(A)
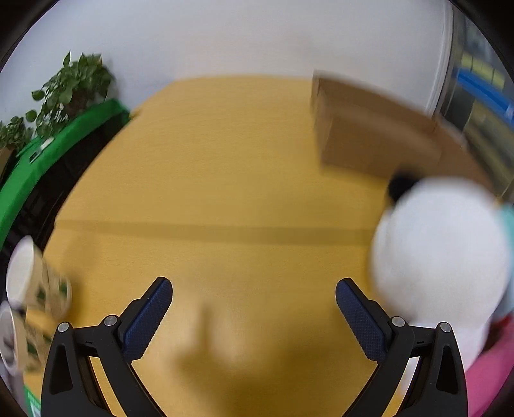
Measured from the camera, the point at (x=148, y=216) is 22.1 centimeters away.
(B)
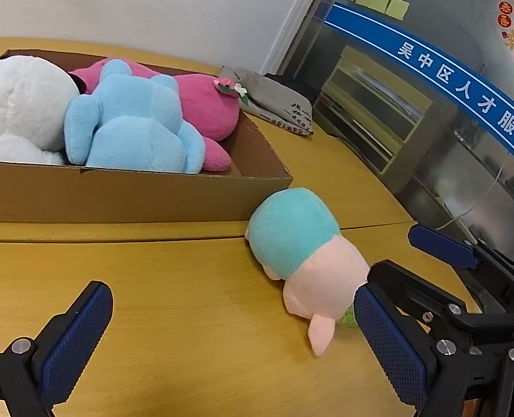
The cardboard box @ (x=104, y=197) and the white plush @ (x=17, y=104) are 14.3 centimeters apart.
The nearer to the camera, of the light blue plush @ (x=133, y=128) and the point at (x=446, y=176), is the light blue plush @ (x=133, y=128).
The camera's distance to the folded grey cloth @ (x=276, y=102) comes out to 82.0 centimeters.
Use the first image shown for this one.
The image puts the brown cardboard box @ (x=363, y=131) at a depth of 20.9 centimeters.
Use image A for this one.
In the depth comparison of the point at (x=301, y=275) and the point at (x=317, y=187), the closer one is the point at (x=301, y=275).
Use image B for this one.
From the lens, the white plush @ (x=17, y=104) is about 21.0 centimeters away.
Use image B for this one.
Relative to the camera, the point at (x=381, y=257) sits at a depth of 53.2 centimeters.
